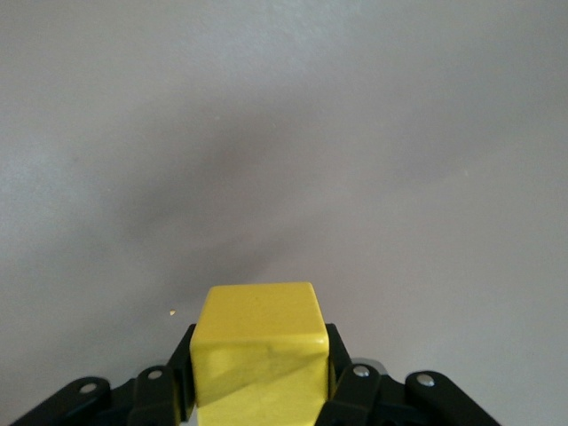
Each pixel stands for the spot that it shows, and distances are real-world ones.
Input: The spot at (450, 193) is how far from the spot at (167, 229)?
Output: 266 millimeters
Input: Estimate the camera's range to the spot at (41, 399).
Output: 380 millimeters
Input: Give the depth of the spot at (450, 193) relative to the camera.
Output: 321 millimeters
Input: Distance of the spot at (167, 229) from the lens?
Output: 316 millimeters
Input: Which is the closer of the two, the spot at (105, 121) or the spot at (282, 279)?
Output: The spot at (105, 121)
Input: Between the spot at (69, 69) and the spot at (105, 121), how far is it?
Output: 43 millimeters
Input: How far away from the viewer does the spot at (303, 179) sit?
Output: 307 millimeters
